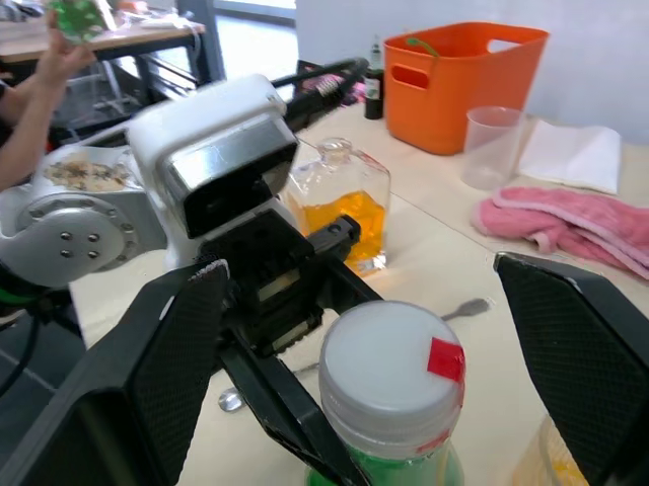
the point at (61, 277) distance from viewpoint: 20.8 cm.
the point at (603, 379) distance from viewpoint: 6.5 cm.
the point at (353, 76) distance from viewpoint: 14.6 cm.
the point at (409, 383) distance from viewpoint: 9.1 cm.
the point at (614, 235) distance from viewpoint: 39.9 cm.
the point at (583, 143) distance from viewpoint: 61.7 cm.
